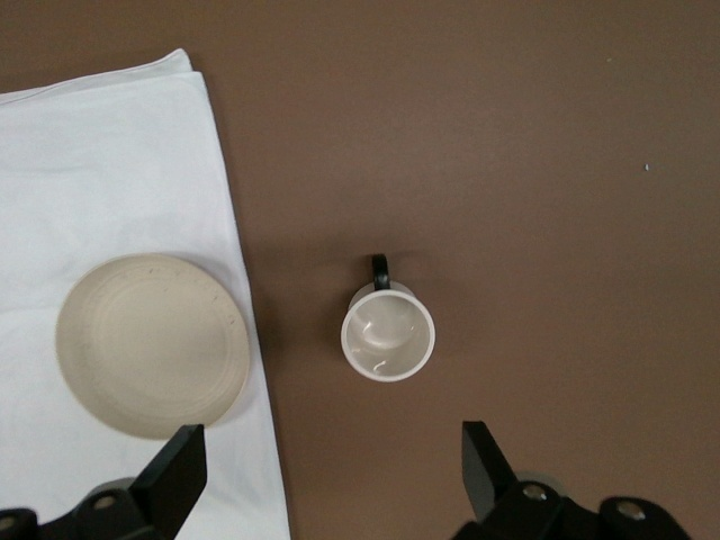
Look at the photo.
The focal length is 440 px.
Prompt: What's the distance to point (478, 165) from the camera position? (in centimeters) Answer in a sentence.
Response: The range from the camera to point (478, 165) is 49.9 centimeters.

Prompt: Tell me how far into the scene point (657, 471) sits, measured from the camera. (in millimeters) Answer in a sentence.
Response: Measured from the camera, point (657, 471) is 558 millimeters away.

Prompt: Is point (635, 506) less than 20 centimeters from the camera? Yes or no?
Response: Yes.

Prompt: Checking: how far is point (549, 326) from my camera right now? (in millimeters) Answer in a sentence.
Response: In this image, the depth of point (549, 326) is roughly 529 millimeters.

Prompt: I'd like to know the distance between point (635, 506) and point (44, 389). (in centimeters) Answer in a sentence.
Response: The distance of point (635, 506) from point (44, 389) is about 63.9 centimeters.

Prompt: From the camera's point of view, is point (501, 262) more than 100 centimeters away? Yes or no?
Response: No.

